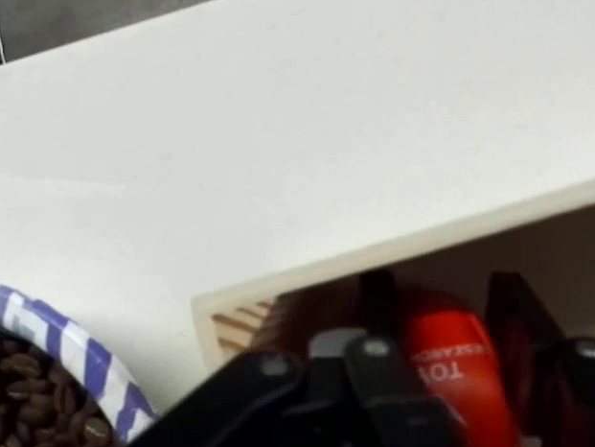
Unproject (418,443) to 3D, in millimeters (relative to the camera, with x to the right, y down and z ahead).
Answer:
(16, 29, 93)

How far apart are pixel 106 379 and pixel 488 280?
0.105 metres

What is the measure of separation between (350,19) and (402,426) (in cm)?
13.7

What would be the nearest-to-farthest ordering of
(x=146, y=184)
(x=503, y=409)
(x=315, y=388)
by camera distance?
(x=315, y=388), (x=503, y=409), (x=146, y=184)

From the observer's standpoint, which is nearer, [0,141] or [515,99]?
[515,99]

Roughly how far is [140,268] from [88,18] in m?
1.111

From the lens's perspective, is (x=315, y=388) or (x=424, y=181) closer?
(x=315, y=388)

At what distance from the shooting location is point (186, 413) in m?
0.107

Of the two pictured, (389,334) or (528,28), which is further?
(528,28)

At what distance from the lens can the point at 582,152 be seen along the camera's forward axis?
0.187 meters

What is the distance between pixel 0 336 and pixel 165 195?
0.067 metres

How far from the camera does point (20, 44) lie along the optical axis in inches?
49.62

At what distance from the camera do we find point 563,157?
18.9cm

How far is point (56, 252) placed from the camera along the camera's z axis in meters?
0.229

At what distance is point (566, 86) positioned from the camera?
188 millimetres

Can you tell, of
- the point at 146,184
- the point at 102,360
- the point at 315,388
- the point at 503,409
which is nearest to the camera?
the point at 315,388

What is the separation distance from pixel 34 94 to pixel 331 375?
0.155 meters

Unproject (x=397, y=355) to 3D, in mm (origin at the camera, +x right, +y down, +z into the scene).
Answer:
(18, 24, 125)

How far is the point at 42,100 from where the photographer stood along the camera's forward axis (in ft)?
0.752

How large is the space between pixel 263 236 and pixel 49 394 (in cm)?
8.3

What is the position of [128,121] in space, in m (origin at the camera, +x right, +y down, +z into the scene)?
(-0.053, -0.032, 0.221)

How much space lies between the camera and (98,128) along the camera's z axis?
0.224 m

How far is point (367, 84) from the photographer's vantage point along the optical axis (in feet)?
0.663
